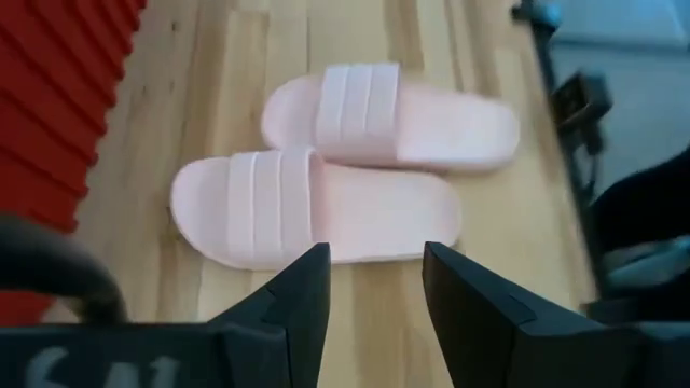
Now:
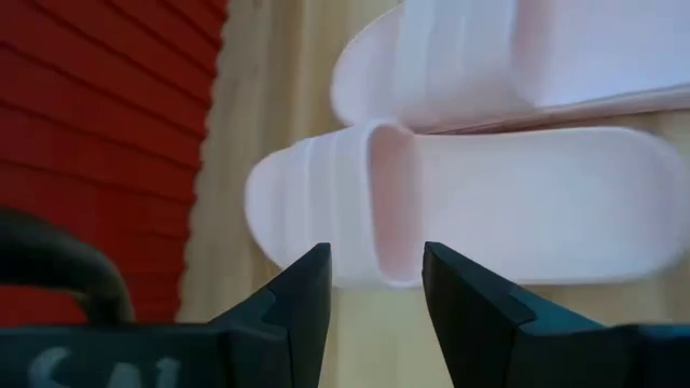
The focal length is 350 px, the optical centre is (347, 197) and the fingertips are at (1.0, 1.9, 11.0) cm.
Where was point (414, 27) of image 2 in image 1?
[334, 93]
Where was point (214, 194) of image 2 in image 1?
[108, 188]
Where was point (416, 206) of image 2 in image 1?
[327, 211]
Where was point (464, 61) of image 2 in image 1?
[366, 122]
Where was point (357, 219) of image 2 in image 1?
[300, 216]
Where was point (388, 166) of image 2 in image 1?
[312, 181]
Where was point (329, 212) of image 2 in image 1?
[274, 211]
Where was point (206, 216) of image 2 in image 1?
[98, 208]
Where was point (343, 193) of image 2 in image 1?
[287, 196]
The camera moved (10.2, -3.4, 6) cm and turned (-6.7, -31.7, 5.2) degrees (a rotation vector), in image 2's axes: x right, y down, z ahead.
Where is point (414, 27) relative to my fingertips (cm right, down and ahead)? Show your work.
Match in image 1: (334, 93)
Lens distortion: small
Corrected for the turn = (334, 93) rotated by (6.7, 31.7, -5.2) degrees = (536, 19)
Shift in x = 536 - 414 = 122 px
Pixels from centre = 536 - 347 = 189 px
Depth = (focal length · move right - pixels from centre · move ahead) / shift = (350 · 10.2 - 189 · 6) / 122 = (3570 - 1134) / 122 = 2436 / 122 = 20.0 cm
Right of the camera = (x - centre x) · depth / focal length = (414 - 347) · 20.0 / 350 = 3.8 cm
Down from the camera = (y - centre y) · depth / focal length = (27 - 197) · 20.0 / 350 = -9.7 cm
Offset = (right, down, depth) - fingertips = (3.8, -9.7, 20.0) - (1.0, 1.9, 11.0) = (2.8, -11.6, 9.0) cm
If I closed now, would that point be between the fingertips? no
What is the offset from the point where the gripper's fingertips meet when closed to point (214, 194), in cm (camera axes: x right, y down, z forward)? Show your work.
Match in image 1: (108, 188)
Lens distortion: small
Corrected for the turn = (108, 188) rotated by (6.7, 31.7, -5.2) degrees = (329, 161)
Shift in x = 329 - 214 = 115 px
Pixels from centre = 329 - 347 = -18 px
Depth = (focal length · move right - pixels from centre · move ahead) / shift = (350 · 10.2 - (-18) · 6) / 115 = (3570 - (-108)) / 115 = 3678 / 115 = 32.0 cm
Right of the camera = (x - centre x) · depth / focal length = (214 - 347) · 32.0 / 350 = -12.2 cm
Down from the camera = (y - centre y) · depth / focal length = (194 - 197) · 32.0 / 350 = -0.3 cm
Offset = (right, down, depth) - fingertips = (-12.2, -0.3, 32.0) - (1.0, 1.9, 11.0) = (-13.2, -2.2, 21.0) cm
If I closed now, would that point be between the fingertips? no
